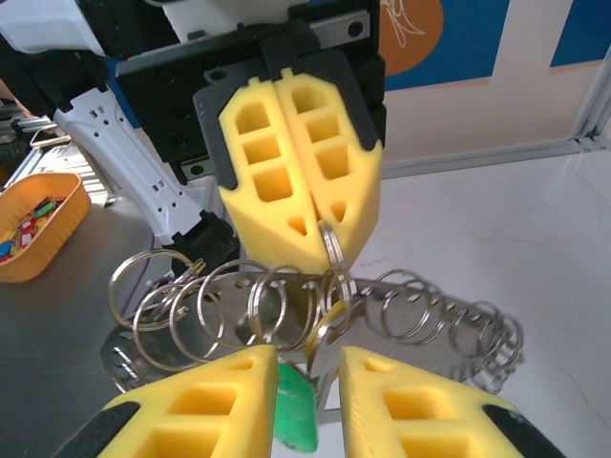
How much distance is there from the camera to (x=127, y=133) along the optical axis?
0.44 meters

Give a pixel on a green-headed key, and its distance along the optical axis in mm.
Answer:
[298, 410], 115 mm

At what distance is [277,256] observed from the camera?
0.372 ft

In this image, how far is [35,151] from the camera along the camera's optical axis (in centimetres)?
95.7

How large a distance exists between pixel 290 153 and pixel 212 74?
1.68 inches

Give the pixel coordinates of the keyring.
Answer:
[331, 250]

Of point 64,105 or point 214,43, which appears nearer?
point 214,43

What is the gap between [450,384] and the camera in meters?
0.07

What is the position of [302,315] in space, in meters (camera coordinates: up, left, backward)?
(-0.025, 0.000, -0.107)

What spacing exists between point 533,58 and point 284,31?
0.75 m

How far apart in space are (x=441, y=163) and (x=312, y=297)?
736 millimetres

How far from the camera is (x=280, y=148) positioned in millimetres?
111

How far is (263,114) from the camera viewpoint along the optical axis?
0.12 m

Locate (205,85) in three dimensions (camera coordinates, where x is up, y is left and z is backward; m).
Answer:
(0.052, 0.035, -0.135)

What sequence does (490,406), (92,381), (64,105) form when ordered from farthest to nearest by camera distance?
(92,381)
(64,105)
(490,406)

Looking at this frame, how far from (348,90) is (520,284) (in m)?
0.53

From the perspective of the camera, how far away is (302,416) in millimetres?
116

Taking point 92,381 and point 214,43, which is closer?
point 214,43

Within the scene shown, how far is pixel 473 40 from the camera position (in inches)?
25.69
